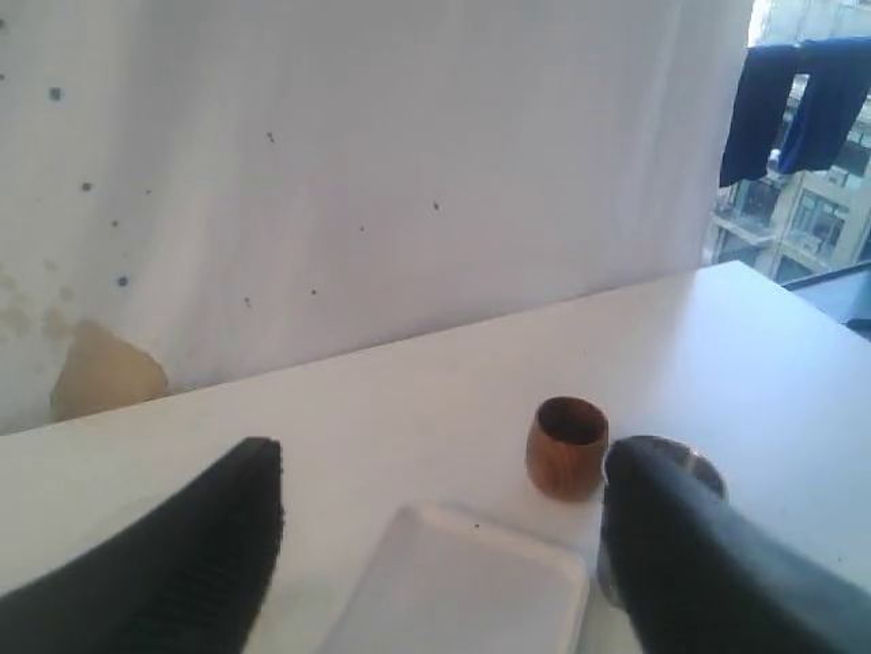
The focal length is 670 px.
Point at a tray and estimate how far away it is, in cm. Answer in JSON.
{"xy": [464, 592], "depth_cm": 54.4}
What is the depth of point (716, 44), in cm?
78.7
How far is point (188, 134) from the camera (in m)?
0.610
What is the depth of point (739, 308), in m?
0.912
